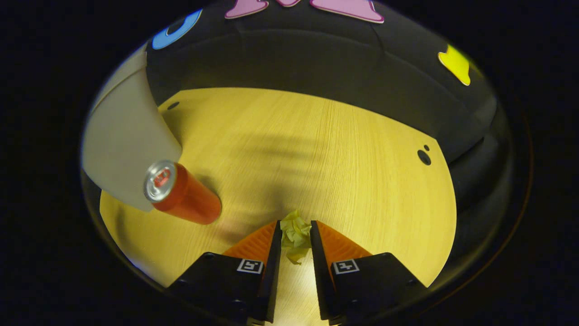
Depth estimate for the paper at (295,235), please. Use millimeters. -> That's 130 mm.
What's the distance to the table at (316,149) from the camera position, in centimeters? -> I'd say 29.3 cm.
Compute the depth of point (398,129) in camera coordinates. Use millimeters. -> Depth: 347 mm.
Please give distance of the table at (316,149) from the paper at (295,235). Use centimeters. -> I'd say 20.8 cm.
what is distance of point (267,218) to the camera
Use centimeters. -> Depth: 21.8 cm.
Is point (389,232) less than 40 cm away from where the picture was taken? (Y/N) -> Y.
